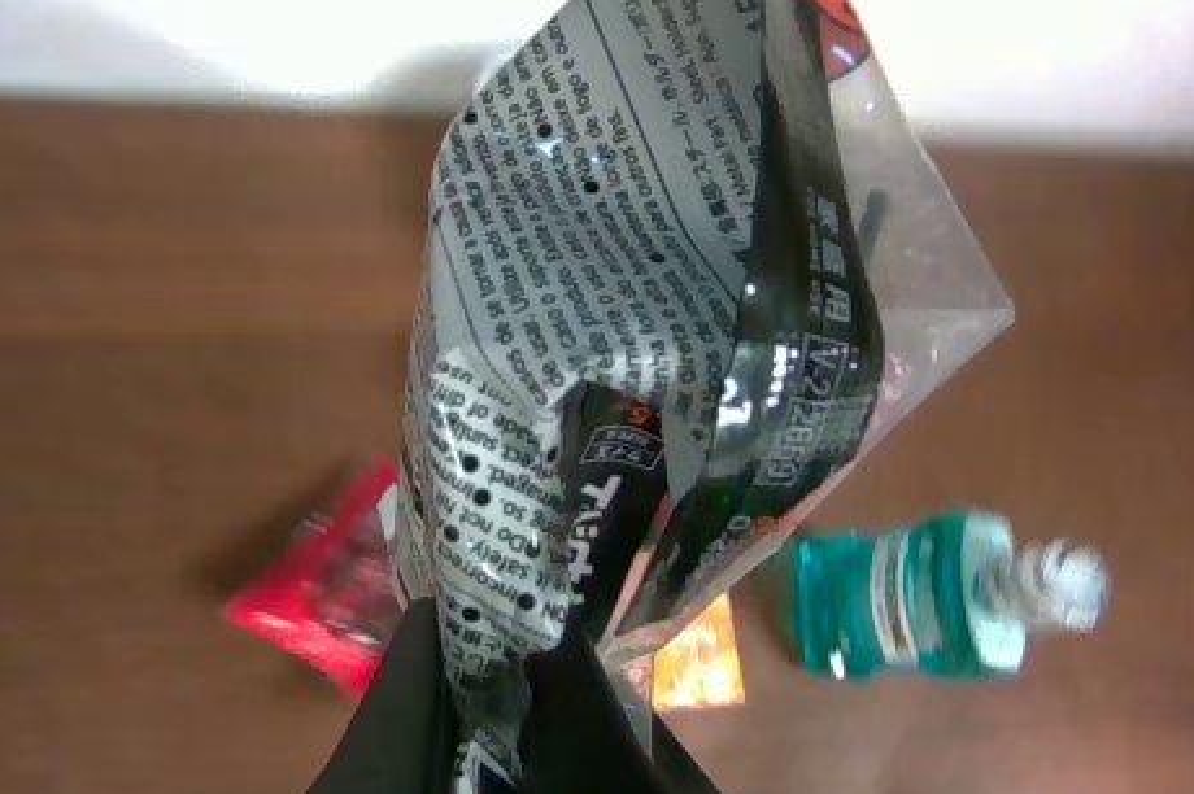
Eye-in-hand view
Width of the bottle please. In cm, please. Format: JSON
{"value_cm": 7.1}

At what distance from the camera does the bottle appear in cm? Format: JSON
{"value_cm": 39.1}

